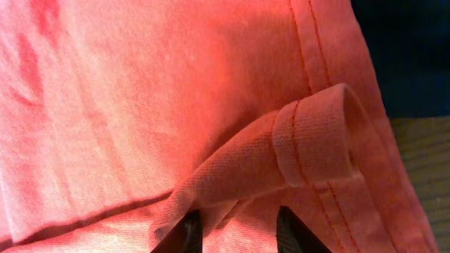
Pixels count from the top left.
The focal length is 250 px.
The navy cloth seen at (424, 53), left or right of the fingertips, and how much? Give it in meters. right 0.065 meters
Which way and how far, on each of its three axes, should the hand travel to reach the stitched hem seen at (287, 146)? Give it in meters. right 0.017 meters / up 0.033 meters / forward 0.005 meters
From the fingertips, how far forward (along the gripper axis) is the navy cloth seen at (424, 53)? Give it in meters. approx. 0.018 meters
